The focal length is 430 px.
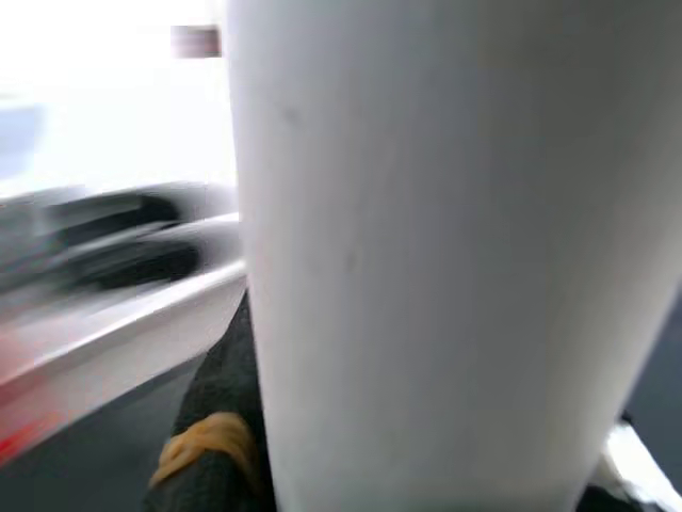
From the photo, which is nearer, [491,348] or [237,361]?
[491,348]

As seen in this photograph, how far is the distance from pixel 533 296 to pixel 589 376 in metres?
0.016

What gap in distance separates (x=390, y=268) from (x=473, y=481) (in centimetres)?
3.6

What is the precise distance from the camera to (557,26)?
0.039 meters

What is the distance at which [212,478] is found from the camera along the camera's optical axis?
6.3 centimetres

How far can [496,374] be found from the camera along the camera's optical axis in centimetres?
5.2

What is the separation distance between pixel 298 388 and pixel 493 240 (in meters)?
0.034

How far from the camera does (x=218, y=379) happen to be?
2.76 inches

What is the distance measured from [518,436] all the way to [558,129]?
0.040 m

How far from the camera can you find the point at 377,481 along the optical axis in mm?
62

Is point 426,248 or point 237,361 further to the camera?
point 237,361

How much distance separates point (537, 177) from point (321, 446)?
47 millimetres

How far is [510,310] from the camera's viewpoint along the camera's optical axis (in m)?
0.049

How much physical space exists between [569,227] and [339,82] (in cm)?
2.9

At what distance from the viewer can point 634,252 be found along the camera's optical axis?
0.048 m

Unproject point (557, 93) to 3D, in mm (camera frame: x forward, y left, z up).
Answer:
(42, -21, 16)

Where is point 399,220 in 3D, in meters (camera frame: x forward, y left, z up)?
(0.047, -0.006, 0.004)

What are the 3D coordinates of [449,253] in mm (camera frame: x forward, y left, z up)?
(47, -12, 0)

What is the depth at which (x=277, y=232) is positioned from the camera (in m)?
0.054

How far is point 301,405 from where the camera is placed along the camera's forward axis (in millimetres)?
62

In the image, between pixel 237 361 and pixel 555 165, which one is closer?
pixel 555 165
